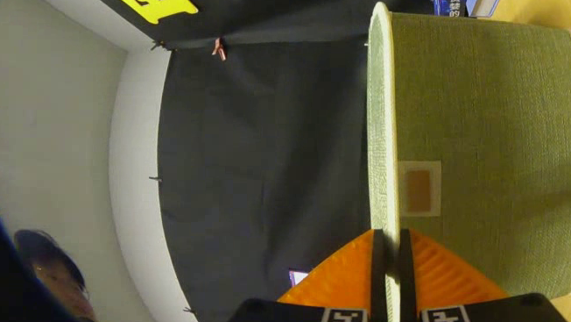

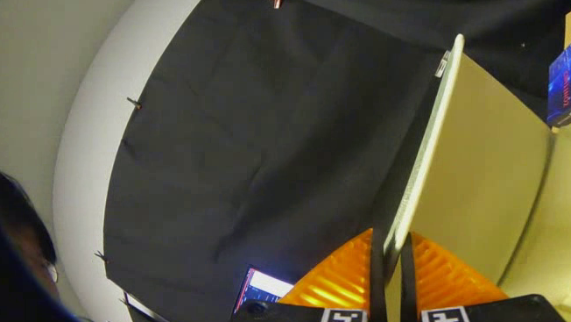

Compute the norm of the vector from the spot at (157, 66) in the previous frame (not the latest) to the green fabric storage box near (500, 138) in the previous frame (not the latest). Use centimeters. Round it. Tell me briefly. ~174 centimeters
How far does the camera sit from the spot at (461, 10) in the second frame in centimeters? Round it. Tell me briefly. It's about 64 centimeters away.
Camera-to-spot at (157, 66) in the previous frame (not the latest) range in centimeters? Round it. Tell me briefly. Looks like 151 centimeters.
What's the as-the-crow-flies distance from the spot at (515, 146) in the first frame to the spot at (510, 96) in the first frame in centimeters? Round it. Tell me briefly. About 4 centimeters.
